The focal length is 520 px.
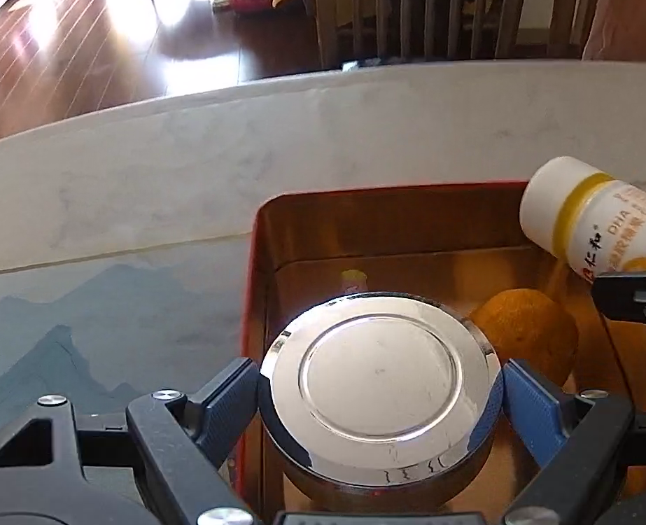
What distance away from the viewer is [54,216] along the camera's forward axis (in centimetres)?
35.3

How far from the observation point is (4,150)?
420mm

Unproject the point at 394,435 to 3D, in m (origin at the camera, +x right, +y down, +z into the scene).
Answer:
(0.018, 0.045, 0.129)

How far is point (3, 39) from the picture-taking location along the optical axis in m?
2.606

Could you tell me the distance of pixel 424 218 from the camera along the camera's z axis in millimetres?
273

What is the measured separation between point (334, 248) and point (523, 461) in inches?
5.85

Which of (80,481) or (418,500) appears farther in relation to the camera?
(418,500)

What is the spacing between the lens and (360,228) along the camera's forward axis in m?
0.277

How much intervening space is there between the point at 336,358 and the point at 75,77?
8.064 feet

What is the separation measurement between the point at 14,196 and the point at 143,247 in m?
0.152

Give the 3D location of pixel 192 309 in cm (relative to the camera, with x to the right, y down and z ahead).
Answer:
(-7.5, 2.7, 29.3)

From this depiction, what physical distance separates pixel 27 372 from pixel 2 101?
2.416 metres

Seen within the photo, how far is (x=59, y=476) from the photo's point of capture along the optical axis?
67 mm

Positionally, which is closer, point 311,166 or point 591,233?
point 591,233

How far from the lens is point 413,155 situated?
1.200ft

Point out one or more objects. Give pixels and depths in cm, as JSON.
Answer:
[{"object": "white-and-yellow bottle", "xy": [617, 231], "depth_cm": 17.4}, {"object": "orange", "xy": [526, 329], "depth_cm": 20.5}, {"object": "red box", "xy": [253, 308], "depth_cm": 22.2}, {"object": "round chrome-lidded tin", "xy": [379, 381], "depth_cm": 14.0}]

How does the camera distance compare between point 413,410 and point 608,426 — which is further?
point 413,410

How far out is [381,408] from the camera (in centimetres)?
13.5
